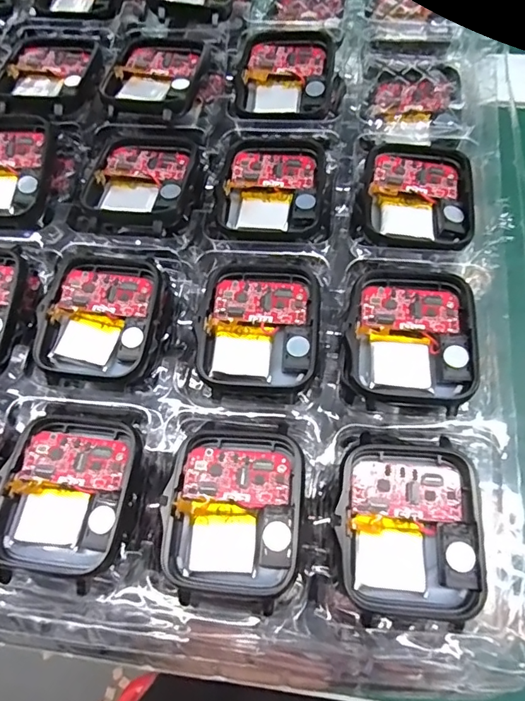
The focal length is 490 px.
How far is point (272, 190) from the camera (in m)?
0.175
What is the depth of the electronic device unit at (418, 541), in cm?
13.3
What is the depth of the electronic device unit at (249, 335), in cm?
15.7
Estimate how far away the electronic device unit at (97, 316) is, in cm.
16.5
